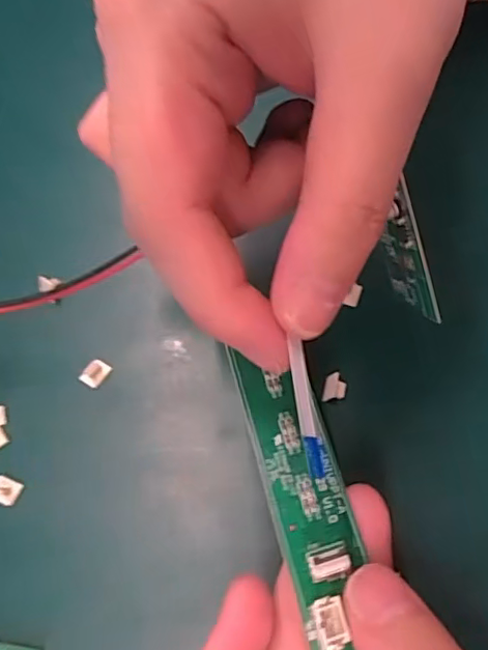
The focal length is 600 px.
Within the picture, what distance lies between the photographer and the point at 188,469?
17.7 centimetres

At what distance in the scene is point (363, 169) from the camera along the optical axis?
111mm

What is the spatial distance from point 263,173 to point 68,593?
0.392ft

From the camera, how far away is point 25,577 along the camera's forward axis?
0.169 meters

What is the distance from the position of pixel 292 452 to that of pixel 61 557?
0.073 meters

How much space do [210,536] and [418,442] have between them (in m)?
0.066

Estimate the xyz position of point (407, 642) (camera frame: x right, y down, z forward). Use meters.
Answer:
(0.030, 0.057, 0.111)

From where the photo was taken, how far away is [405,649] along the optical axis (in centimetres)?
10.9

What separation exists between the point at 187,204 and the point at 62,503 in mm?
106

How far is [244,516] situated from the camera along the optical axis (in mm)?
169

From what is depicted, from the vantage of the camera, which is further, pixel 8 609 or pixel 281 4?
pixel 8 609

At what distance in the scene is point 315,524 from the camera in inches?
5.32

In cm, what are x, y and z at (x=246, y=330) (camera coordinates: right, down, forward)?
(0.1, 0.1, 12.0)

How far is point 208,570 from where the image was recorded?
0.540 feet

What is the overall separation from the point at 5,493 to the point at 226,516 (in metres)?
0.061

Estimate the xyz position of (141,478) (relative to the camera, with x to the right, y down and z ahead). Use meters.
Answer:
(-0.028, 0.043, 0.178)

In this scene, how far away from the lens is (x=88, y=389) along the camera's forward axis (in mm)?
190

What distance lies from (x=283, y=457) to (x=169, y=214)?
0.213ft

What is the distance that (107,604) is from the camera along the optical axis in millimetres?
164
